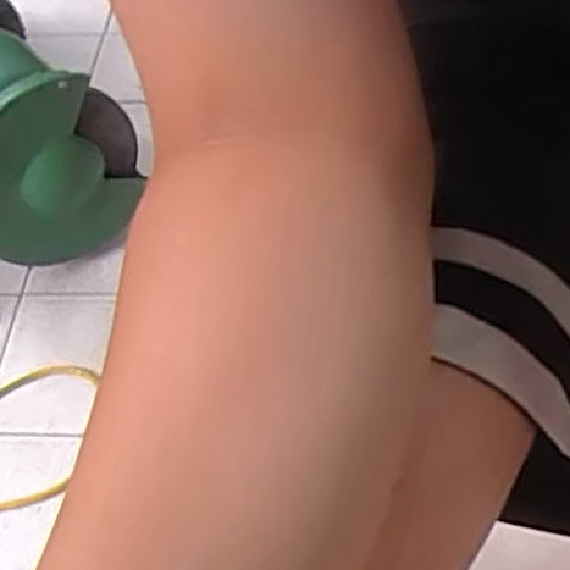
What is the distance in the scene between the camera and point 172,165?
28.0 centimetres

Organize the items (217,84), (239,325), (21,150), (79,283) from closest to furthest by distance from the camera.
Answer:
(239,325)
(217,84)
(21,150)
(79,283)

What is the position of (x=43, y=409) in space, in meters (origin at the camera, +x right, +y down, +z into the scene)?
(-0.250, 0.129, 0.924)

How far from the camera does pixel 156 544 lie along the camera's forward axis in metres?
0.182

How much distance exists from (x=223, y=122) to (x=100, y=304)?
0.796 metres

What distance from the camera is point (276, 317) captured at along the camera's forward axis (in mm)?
230

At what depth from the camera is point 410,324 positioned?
25.2 cm

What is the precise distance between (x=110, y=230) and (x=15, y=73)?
0.202 meters

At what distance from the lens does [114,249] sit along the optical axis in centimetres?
108.3

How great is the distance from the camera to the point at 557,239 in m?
0.419

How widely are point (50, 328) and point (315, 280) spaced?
803 millimetres

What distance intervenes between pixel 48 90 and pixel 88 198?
5.69 inches

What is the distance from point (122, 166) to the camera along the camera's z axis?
1.012 meters

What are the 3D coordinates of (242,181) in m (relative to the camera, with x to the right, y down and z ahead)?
(-0.012, -0.029, 0.253)

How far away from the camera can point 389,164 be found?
27.5 centimetres

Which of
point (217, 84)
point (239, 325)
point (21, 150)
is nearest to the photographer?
point (239, 325)

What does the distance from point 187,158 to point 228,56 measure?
0.036m

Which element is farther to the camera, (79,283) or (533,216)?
(79,283)

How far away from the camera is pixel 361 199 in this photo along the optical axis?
0.864 feet

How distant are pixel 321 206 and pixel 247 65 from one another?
0.044m

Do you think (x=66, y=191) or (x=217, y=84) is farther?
(x=66, y=191)

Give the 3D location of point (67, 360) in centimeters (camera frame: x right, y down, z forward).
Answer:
(-23.4, 8.2, 96.6)

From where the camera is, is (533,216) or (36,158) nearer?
(533,216)
